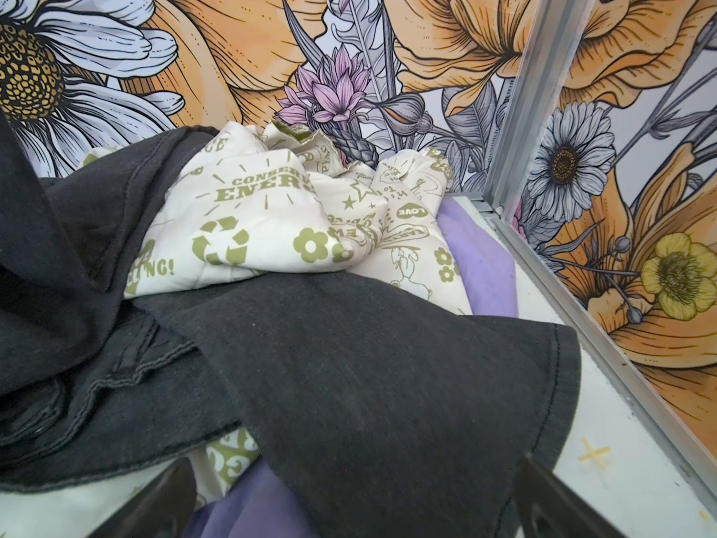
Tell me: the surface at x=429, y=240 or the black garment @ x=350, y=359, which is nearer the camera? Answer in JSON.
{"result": "black garment @ x=350, y=359"}
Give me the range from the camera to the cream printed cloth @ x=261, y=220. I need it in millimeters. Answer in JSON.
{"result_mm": 164}
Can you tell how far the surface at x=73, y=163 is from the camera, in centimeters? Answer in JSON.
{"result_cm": 38.7}
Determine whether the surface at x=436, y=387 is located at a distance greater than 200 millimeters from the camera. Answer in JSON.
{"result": false}
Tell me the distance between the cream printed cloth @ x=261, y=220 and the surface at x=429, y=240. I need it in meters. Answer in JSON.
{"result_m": 0.164}
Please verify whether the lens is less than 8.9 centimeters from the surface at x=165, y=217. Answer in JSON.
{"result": false}
